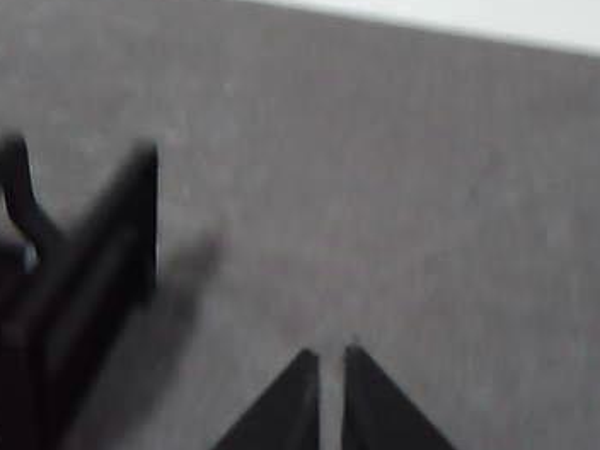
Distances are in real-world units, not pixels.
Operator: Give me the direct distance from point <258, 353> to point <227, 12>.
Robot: 41.4 centimetres
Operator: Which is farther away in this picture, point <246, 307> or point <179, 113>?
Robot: point <179, 113>
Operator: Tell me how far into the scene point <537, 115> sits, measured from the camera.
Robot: 56.3 centimetres
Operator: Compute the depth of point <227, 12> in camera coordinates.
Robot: 66.5 centimetres
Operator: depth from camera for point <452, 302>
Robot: 37.3 centimetres
